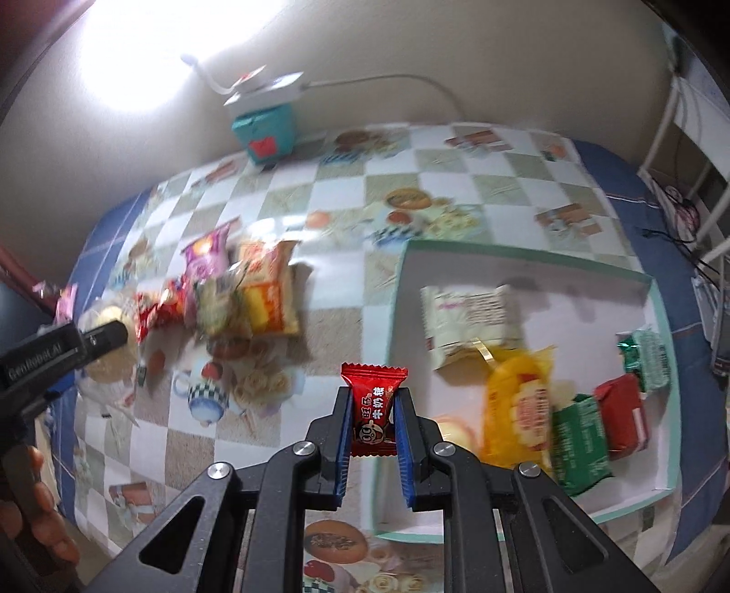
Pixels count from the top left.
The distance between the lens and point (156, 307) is 8.8 inches.
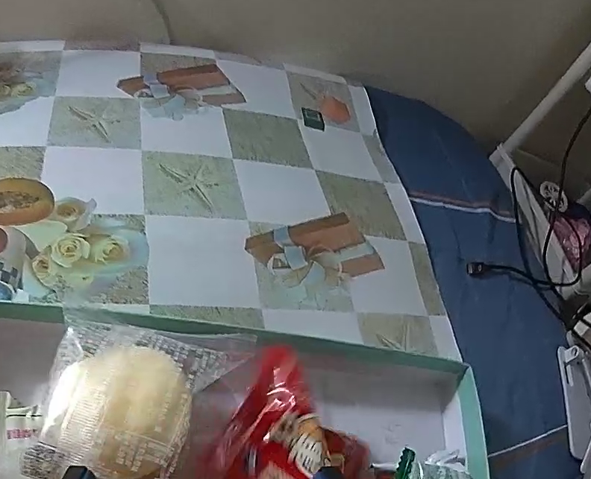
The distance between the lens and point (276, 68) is 16.1 inches.
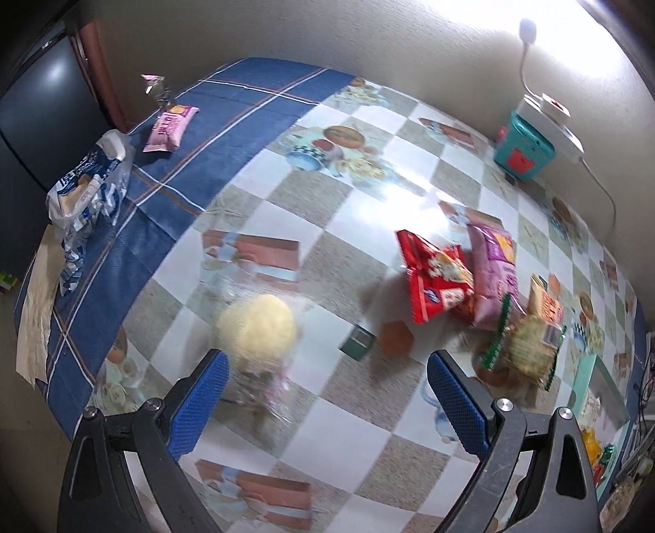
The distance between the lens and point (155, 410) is 2.4 inches.
